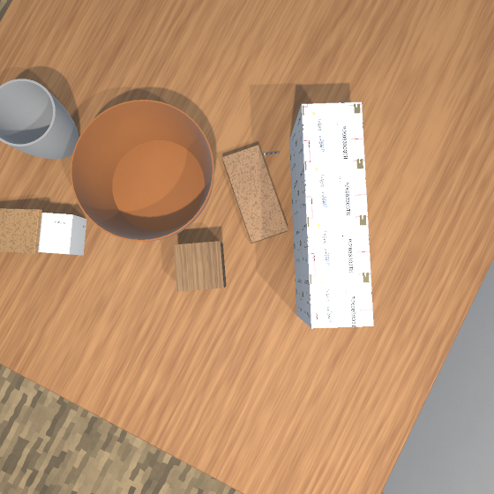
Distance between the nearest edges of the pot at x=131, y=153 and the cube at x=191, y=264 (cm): 1.1
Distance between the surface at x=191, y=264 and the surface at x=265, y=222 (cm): 11.3
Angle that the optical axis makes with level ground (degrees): 87
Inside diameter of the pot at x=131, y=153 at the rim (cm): 16.3
